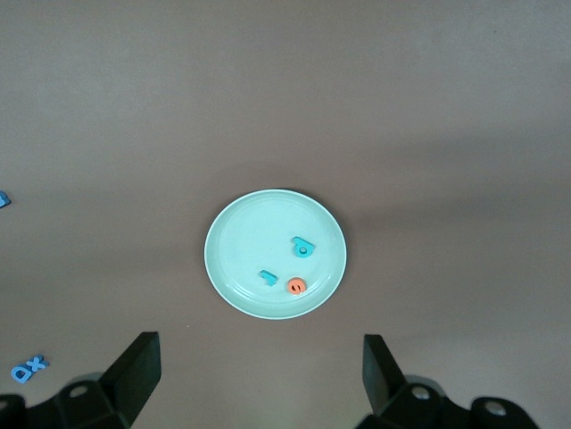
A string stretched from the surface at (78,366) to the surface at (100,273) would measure 18.7 cm.
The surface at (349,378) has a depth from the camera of 57.8 cm.
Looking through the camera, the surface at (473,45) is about 41.9 cm away.
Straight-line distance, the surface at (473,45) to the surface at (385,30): 11.0 cm.
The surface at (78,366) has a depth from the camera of 57.4 cm.
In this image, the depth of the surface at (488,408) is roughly 9.5 cm.
